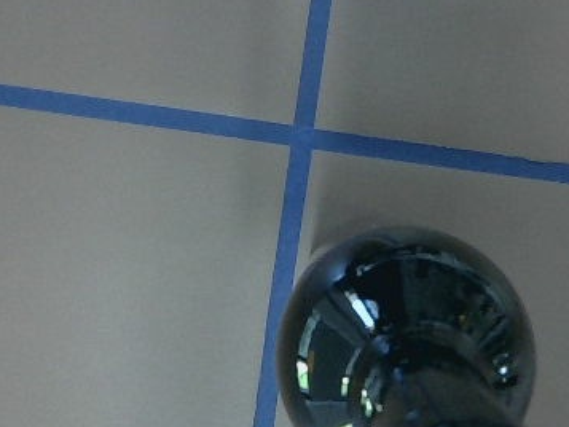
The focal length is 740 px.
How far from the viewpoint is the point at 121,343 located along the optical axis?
1.178 ft

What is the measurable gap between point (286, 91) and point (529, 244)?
0.138m

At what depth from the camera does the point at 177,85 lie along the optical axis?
35.3 centimetres

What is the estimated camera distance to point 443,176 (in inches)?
13.67

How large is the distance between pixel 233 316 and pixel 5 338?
0.107 meters

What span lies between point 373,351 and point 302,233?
18.1 centimetres

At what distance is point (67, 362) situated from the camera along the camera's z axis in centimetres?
36.1

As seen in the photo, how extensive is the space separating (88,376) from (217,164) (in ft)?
0.385

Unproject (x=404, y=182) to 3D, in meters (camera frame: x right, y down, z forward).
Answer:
(0.057, -0.015, 0.348)

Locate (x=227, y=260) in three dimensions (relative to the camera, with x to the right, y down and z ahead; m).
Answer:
(-0.027, 0.022, 0.355)

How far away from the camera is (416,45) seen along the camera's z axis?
0.346 meters

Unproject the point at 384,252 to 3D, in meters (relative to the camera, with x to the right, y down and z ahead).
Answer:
(0.027, 0.010, 0.196)

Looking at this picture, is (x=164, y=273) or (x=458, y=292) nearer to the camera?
(x=458, y=292)

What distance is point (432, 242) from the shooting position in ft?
0.655

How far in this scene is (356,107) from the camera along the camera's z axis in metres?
0.349

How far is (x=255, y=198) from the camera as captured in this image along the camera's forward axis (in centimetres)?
35.3

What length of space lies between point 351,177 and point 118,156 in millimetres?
110

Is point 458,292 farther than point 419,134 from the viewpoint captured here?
No

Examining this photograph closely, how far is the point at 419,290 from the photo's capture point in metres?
0.183

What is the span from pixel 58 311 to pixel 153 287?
46mm
